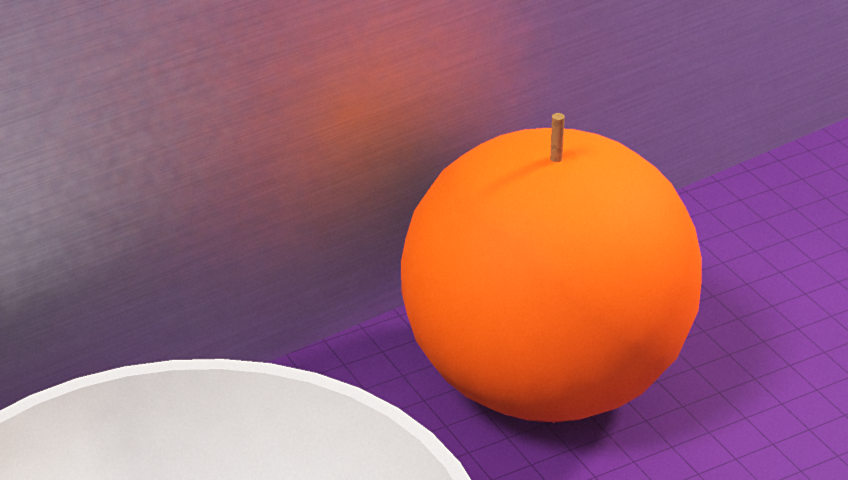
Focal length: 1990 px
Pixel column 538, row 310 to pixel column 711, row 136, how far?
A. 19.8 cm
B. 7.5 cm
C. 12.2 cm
C. 12.2 cm
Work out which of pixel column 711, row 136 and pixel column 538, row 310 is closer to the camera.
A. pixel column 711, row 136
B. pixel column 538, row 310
B. pixel column 538, row 310
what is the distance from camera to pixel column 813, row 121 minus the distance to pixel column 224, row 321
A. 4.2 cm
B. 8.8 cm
B. 8.8 cm
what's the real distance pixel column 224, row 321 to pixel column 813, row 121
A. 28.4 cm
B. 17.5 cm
B. 17.5 cm
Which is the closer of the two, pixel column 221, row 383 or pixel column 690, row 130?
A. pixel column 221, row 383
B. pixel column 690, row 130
A. pixel column 221, row 383
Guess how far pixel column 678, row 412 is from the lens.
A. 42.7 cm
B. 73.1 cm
A. 42.7 cm
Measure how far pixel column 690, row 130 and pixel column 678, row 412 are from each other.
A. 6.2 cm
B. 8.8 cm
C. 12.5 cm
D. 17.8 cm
B. 8.8 cm
